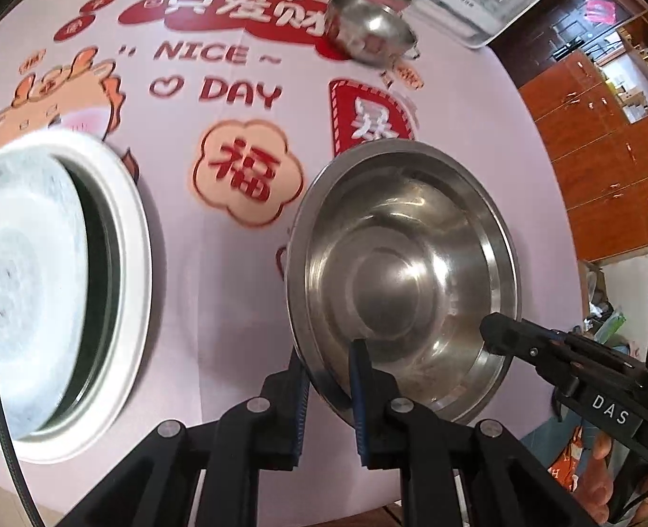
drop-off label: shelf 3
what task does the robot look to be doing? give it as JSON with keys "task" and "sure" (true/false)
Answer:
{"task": "handling or sorting bowls and dishes on a table", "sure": false}
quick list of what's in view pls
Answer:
A table with a pink printed cloth, a large steel bowl, a small metal bowl or cup, stacked dishes on the left, black robot grippers, wooden drawers and part of a person's hand.
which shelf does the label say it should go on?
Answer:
Shelf 3
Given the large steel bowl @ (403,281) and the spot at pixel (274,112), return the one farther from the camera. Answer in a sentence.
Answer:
Of the large steel bowl @ (403,281) and the spot at pixel (274,112), the one farther from the camera is the spot at pixel (274,112).
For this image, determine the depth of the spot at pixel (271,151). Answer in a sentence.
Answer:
In camera coordinates, the spot at pixel (271,151) has a depth of 20.9 cm.
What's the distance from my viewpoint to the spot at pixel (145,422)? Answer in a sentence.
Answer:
From where the picture was taken, the spot at pixel (145,422) is about 13.3 cm away.
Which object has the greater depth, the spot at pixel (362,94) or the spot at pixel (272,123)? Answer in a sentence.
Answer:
Of the spot at pixel (362,94) and the spot at pixel (272,123), the one farther from the camera is the spot at pixel (362,94).
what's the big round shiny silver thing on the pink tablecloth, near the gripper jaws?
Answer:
It's a large stainless steel mixing bowl.
